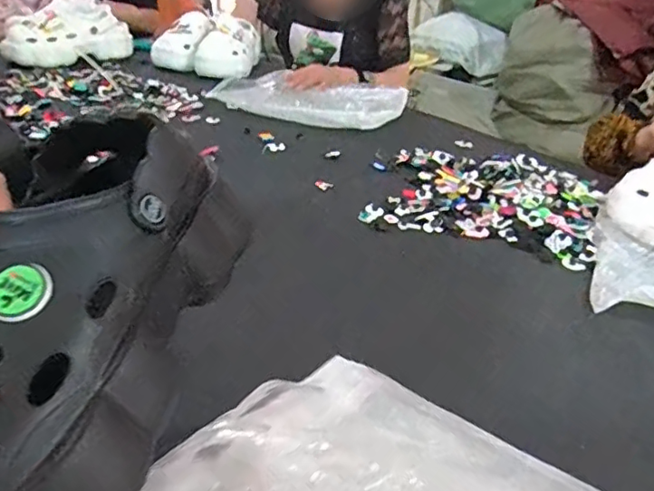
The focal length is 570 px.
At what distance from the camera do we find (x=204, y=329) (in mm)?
436

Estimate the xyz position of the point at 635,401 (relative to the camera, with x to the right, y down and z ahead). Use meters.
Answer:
(0.271, 0.137, 0.504)

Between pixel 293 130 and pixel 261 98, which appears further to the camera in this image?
pixel 261 98

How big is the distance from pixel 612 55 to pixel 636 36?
236 mm

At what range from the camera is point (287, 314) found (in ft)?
1.64

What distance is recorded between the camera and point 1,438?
0.22 m

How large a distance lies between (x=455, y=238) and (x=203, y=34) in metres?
0.89

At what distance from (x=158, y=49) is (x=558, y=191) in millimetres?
937

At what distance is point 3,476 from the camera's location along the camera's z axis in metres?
0.21

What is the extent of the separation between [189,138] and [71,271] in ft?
2.45

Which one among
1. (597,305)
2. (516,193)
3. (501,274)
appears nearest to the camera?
(597,305)

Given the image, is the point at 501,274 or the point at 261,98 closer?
the point at 501,274

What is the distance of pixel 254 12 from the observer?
5.009 ft

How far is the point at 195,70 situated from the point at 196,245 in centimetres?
109.2

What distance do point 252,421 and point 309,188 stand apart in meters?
0.55

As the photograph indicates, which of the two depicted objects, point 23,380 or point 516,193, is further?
point 516,193

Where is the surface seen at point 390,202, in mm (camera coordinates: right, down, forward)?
(92, -62, 825)

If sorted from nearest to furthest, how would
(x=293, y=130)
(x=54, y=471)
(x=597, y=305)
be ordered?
(x=54, y=471) < (x=597, y=305) < (x=293, y=130)

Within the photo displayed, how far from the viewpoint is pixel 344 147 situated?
39.17 inches

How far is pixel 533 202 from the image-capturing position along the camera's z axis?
0.82 meters

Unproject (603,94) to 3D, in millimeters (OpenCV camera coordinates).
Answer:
(1195, -651, 2474)

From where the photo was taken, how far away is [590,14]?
250.1cm

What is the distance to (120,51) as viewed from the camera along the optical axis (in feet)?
4.29
